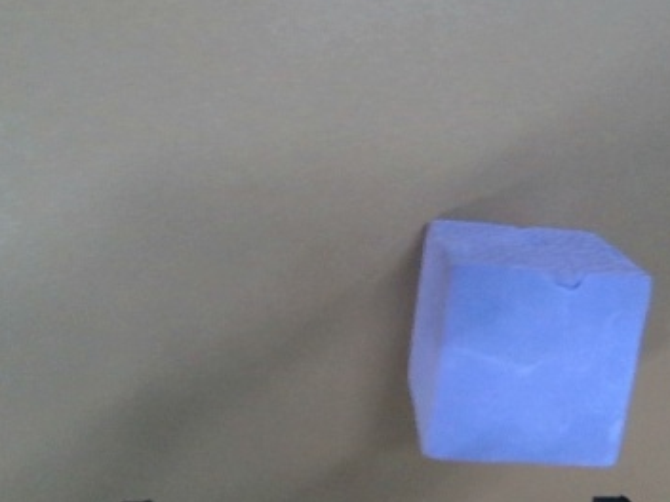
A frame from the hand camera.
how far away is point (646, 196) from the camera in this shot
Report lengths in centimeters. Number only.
24.9
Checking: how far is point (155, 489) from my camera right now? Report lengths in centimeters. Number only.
28.2
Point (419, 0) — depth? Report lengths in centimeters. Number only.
23.4
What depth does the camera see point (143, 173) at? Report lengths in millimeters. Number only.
251
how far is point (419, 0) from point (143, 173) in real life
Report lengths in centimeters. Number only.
10.6
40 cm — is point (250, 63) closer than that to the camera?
Yes
